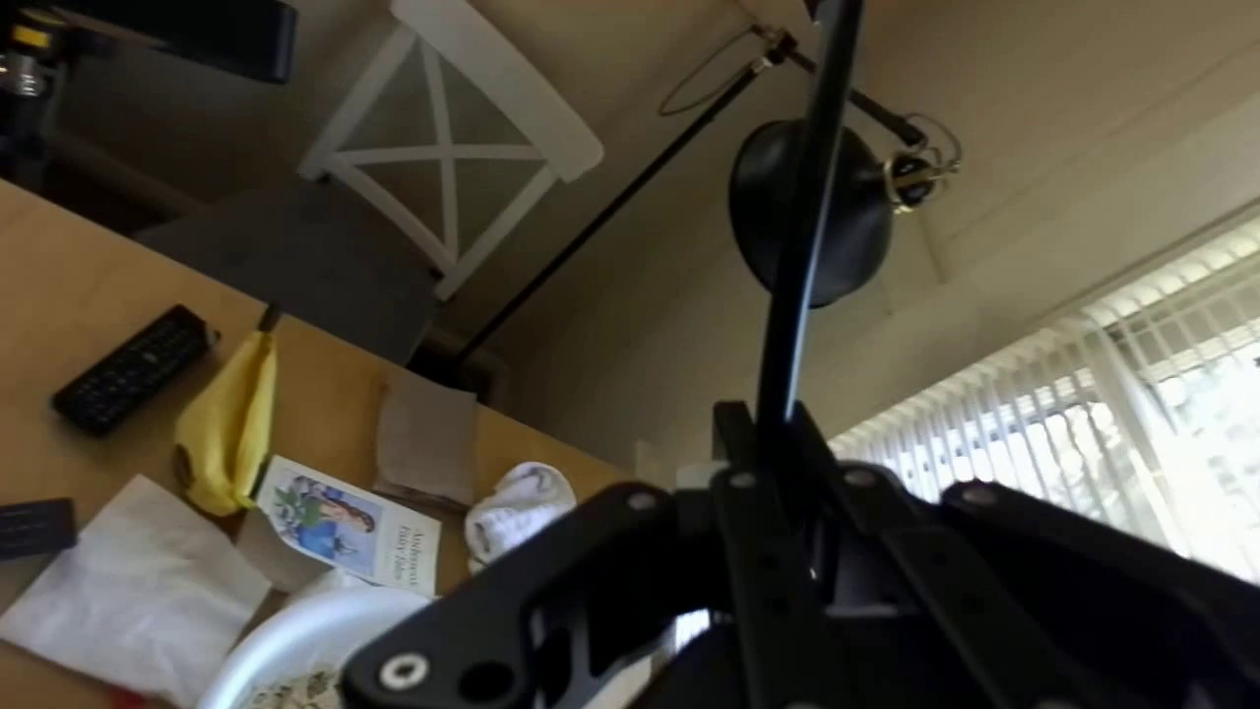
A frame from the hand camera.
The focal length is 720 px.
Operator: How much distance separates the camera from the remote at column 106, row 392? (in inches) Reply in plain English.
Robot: The remote at column 106, row 392 sits 26.7 inches from the camera.
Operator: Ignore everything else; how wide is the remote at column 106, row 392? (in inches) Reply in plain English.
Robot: The remote at column 106, row 392 measures 2.2 inches across.
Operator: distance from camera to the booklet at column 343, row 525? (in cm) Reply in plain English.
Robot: The booklet at column 343, row 525 has a depth from the camera of 75.5 centimetres.
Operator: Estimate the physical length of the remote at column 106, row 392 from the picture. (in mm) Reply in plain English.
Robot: The estimated length of the remote at column 106, row 392 is 158 millimetres.
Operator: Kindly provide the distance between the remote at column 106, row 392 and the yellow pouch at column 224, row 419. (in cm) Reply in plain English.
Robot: The distance from the remote at column 106, row 392 to the yellow pouch at column 224, row 419 is 10.3 centimetres.
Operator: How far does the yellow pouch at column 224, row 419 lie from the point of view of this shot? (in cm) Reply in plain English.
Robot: The depth of the yellow pouch at column 224, row 419 is 70.8 centimetres.
